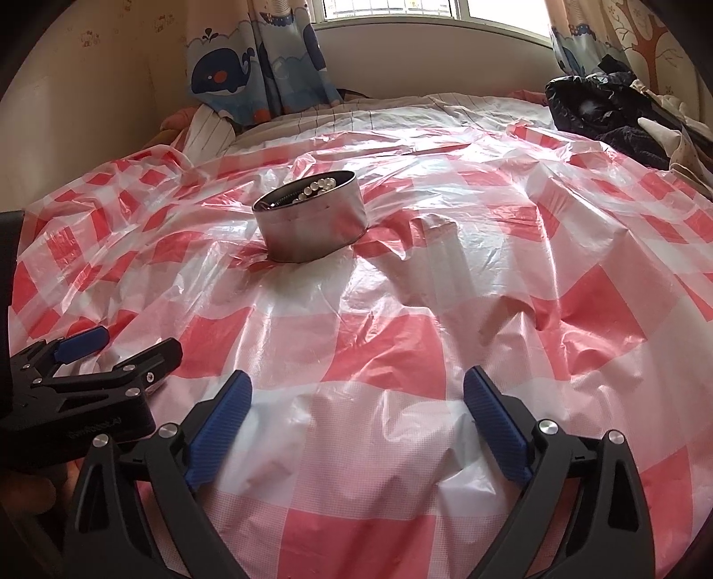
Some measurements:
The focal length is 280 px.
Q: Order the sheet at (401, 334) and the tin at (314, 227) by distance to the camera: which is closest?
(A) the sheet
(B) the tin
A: A
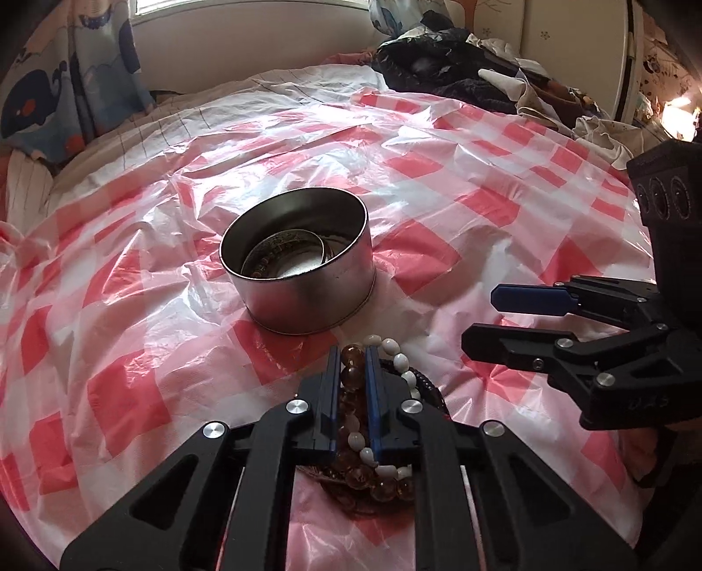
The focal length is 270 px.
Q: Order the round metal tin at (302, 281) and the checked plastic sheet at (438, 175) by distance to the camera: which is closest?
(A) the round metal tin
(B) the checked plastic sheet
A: A
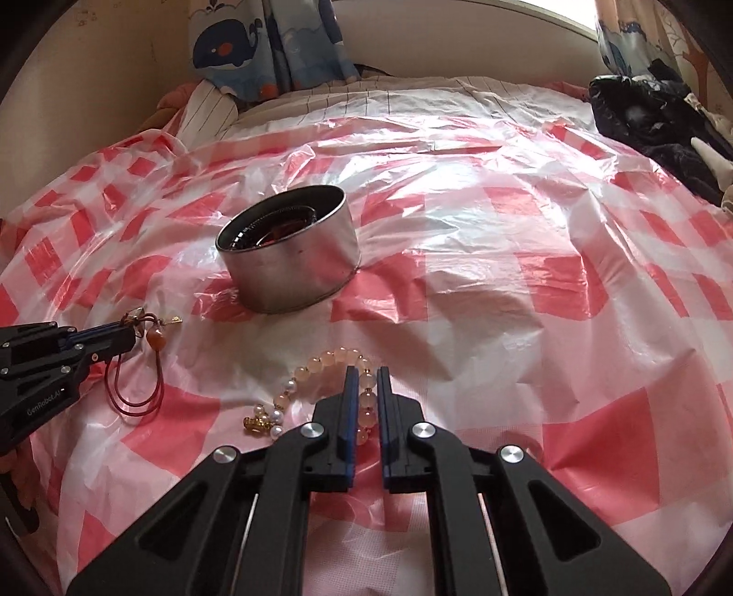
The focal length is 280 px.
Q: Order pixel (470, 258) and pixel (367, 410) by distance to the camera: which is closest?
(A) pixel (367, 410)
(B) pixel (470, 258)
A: A
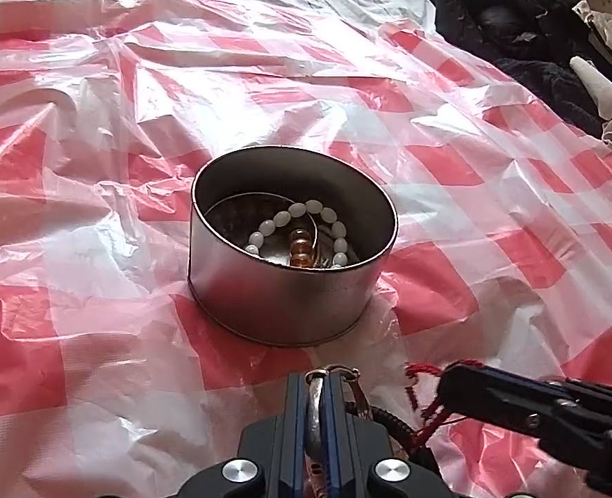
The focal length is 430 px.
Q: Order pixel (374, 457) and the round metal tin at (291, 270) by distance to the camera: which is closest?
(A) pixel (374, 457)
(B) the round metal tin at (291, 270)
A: A
